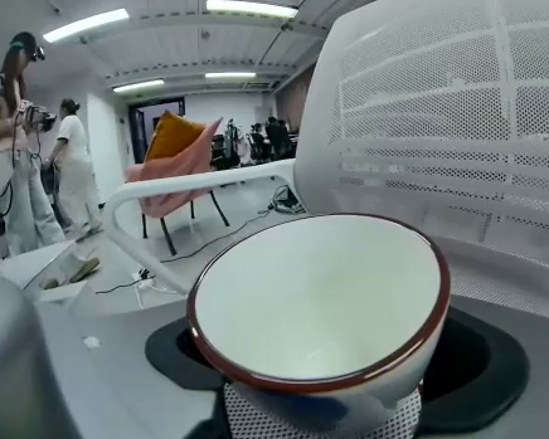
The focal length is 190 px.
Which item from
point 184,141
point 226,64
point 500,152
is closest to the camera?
point 500,152

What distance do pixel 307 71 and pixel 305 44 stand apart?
697mm

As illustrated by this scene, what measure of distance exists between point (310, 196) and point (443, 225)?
0.202 meters

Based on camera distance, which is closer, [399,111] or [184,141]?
[399,111]

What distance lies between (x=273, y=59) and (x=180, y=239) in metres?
4.797

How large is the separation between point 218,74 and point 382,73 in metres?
5.121

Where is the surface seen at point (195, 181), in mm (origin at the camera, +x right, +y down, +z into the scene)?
(-106, -48, 252)

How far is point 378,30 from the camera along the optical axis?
0.557 ft

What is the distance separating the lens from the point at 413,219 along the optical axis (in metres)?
0.196

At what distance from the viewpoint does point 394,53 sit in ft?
0.515

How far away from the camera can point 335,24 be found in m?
0.241

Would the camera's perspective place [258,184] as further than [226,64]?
No

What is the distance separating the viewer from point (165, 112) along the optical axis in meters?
1.037

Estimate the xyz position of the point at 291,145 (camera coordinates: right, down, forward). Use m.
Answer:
(0.295, -1.466, 3.598)

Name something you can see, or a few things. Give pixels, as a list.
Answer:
- mug [320, 306]

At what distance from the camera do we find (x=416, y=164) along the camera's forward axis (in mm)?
172

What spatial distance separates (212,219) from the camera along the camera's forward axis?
1.796m

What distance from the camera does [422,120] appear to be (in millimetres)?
152
